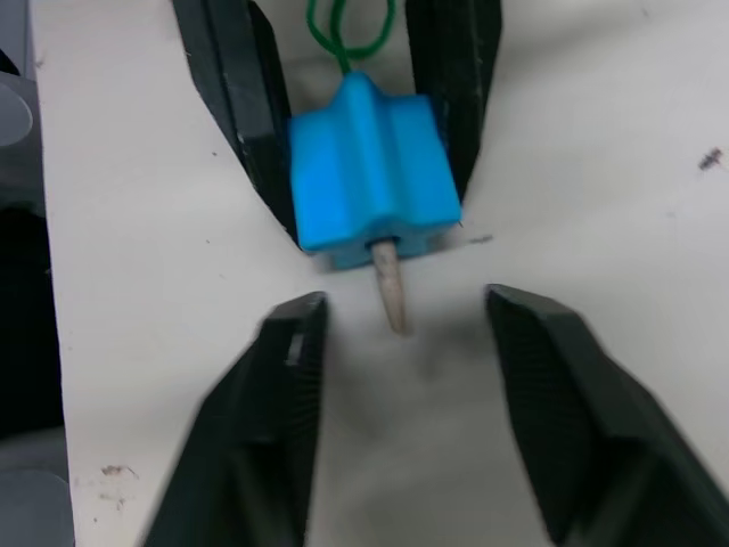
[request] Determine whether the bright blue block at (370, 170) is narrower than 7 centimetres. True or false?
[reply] True
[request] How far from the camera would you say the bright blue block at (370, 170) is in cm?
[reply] 8.1 centimetres
